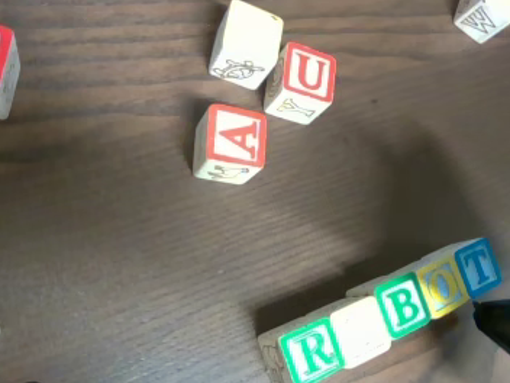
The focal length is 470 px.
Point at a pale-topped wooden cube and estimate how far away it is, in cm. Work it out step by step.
Pixel: (229, 161)
Edge pixels: (196, 141), (265, 148)
Apparent span = sqrt((265 - 196)^2 + (148 - 141)^2) = 69 px
Real span: about 3.5 cm
Distance from the camera = focal length * real span / apparent span = 470 * 3.5 / 69 = 23.8 cm
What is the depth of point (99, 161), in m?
0.236
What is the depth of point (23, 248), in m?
0.217
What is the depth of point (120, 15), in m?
0.253
